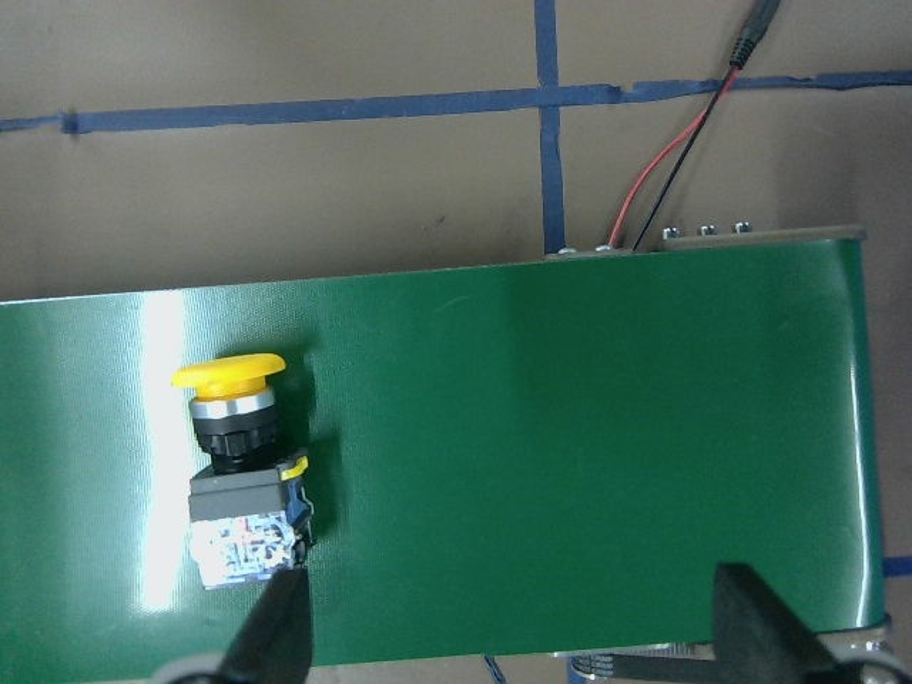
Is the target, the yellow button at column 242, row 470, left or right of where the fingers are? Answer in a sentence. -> Horizontally, the yellow button at column 242, row 470 is offset from the gripper to the left.
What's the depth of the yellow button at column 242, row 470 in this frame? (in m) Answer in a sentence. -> From the look of it, the yellow button at column 242, row 470 is 0.240 m from the camera.
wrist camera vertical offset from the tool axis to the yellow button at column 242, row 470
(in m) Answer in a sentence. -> To line the gripper up with the yellow button at column 242, row 470 in its own frame, it must move 0.002 m up.
